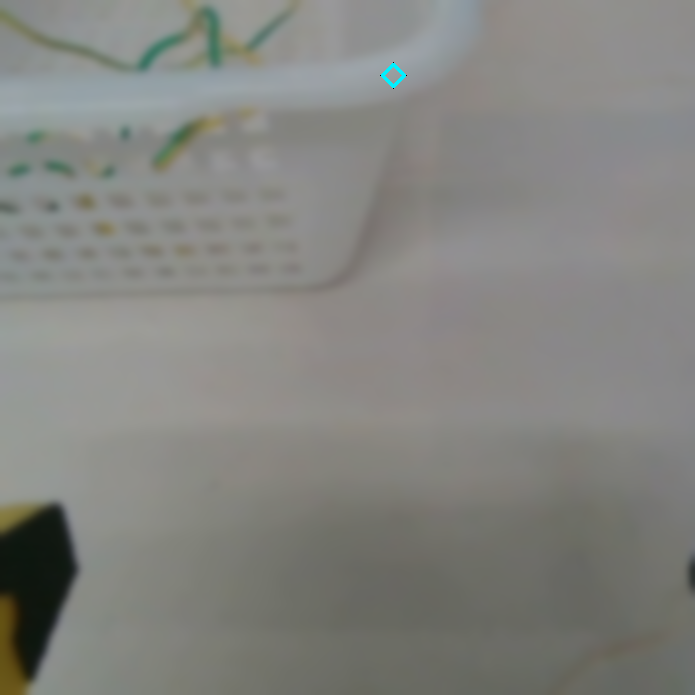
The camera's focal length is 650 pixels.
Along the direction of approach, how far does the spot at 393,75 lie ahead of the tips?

Approximately 73 mm

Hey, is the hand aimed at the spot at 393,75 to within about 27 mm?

No

